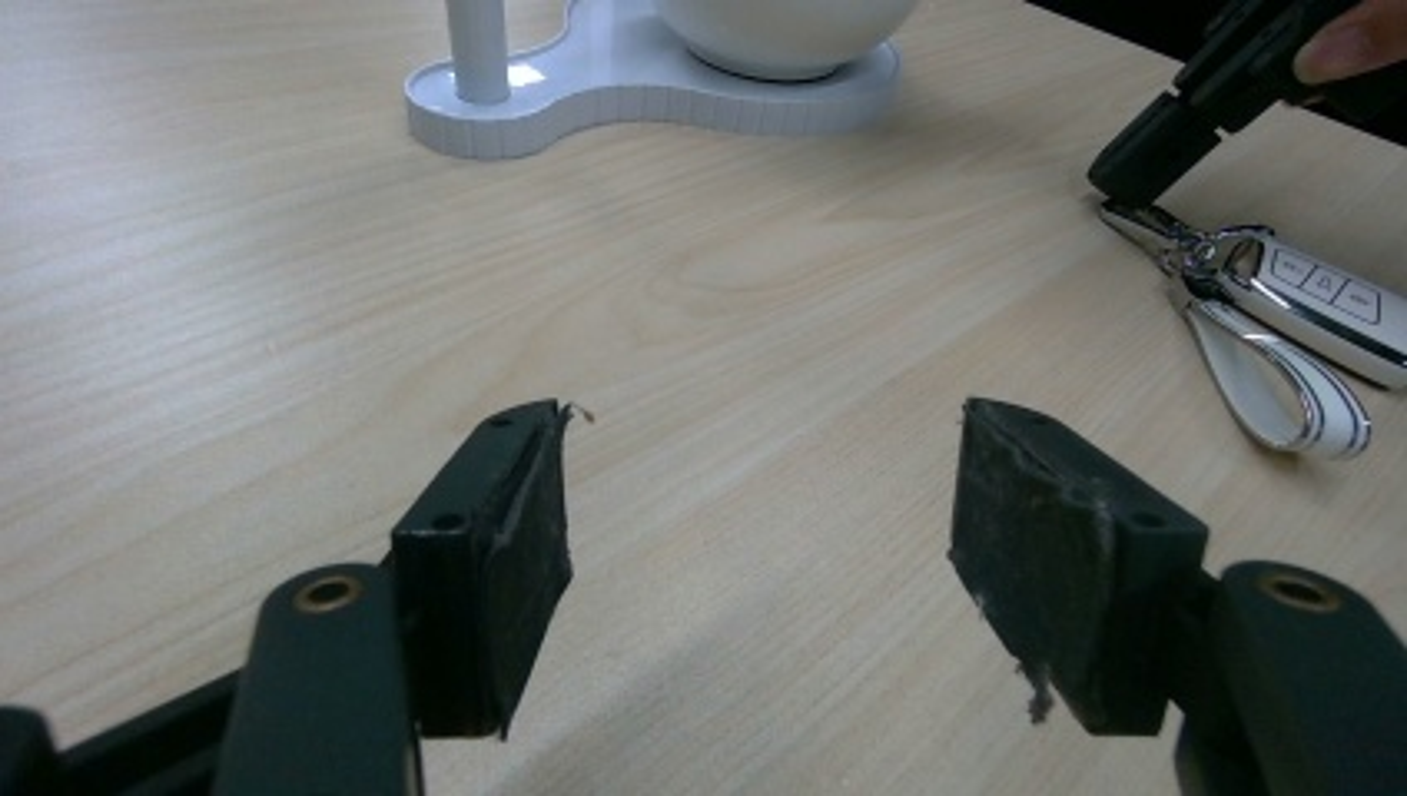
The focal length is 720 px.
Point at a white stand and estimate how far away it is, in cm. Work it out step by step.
Pixel: (612, 74)
Opposite edges: (409, 79), (894, 79)
Size in the image = 894 - 409 = 485 px
Physical size ≈ 21.4 cm
Depth = focal length × physical size / size in the image = 720 × 21.4 / 485 = 31.8 cm
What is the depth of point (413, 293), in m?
0.210
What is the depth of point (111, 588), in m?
0.138
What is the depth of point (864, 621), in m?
0.155
